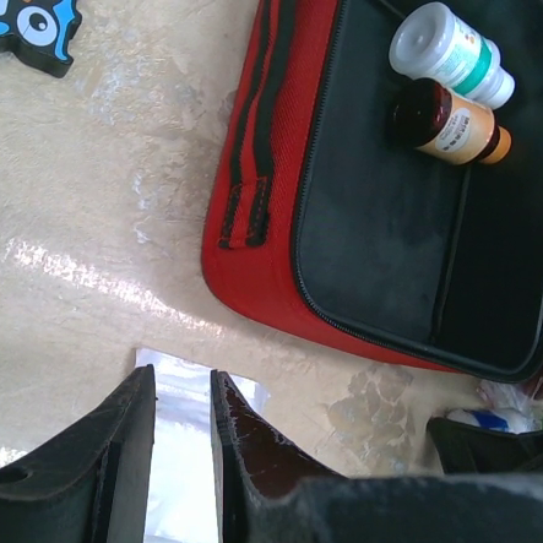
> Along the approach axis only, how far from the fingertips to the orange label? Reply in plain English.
21.3 cm ahead.
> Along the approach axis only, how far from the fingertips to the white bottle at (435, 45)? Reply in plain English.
24.6 cm ahead.
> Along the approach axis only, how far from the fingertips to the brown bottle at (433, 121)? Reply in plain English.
20.8 cm ahead.
